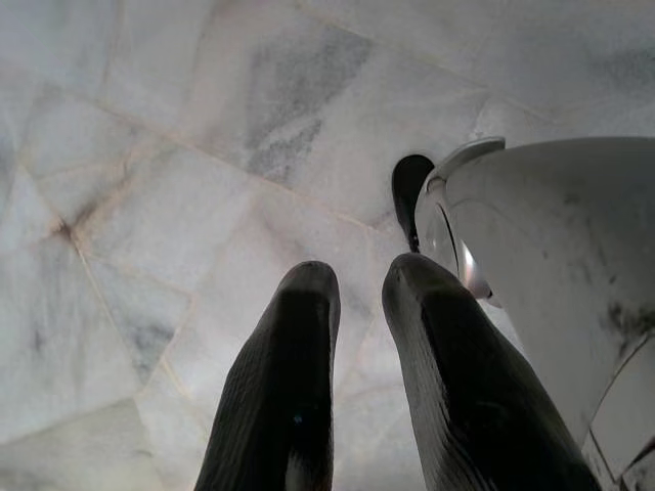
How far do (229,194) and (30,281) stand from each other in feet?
1.395

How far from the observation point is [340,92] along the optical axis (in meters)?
0.630

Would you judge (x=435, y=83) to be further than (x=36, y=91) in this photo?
No

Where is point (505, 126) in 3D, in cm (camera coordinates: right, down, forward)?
(25.2, -17.5, 60.3)

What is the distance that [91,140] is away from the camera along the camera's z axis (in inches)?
27.70

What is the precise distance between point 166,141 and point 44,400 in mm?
556

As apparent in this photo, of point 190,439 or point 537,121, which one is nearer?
point 537,121

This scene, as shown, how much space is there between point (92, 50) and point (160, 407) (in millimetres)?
628

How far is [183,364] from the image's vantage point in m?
0.731

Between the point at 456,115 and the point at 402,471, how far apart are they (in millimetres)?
583

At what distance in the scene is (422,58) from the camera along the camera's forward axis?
1.991 ft

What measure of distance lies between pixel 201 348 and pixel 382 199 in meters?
0.403

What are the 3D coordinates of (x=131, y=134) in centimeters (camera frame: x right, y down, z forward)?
(-33.7, -18.8, 69.1)

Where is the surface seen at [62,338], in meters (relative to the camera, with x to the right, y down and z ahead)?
(-0.501, 0.170, 0.764)

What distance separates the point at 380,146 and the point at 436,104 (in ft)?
0.334

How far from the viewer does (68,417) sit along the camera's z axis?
0.787 meters

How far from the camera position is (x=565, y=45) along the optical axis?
0.579 m

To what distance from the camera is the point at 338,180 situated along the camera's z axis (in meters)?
0.649

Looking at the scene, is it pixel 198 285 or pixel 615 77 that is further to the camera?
pixel 198 285

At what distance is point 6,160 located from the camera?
2.407 feet

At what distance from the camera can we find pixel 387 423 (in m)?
0.688
